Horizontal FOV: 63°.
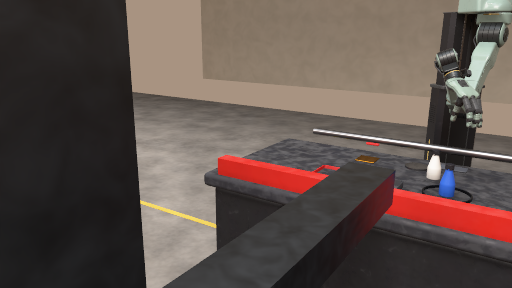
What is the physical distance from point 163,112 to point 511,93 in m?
6.893

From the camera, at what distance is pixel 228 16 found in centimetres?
1181.6

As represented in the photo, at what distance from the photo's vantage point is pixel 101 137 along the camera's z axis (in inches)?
13.73

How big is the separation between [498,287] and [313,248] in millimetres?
848

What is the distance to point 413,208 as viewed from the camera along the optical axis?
1323mm

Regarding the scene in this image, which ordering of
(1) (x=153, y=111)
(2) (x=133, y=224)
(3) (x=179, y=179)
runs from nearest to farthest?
(2) (x=133, y=224)
(3) (x=179, y=179)
(1) (x=153, y=111)

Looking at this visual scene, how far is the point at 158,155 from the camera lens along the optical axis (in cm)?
489.7

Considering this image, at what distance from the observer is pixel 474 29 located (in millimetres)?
2132

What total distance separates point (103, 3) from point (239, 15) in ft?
38.704

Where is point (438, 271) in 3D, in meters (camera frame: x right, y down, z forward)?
(0.581, 0.406, 1.332)

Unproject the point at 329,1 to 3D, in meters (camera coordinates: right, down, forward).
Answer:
(1.775, -3.442, 10.116)

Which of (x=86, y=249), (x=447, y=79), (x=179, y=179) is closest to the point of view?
(x=86, y=249)

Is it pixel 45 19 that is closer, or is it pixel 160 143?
pixel 45 19

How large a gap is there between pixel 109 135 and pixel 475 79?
192.9cm

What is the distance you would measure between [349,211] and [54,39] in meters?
0.688

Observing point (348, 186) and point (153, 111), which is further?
point (153, 111)

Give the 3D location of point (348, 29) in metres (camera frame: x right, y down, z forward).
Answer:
(2.210, -2.736, 10.007)

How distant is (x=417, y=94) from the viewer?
9.458m

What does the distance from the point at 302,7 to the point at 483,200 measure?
9753 millimetres

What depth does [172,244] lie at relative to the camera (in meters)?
2.858

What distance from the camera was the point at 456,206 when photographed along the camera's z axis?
1.262 meters

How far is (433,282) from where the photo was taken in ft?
4.427

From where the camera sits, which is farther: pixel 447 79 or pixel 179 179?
pixel 179 179
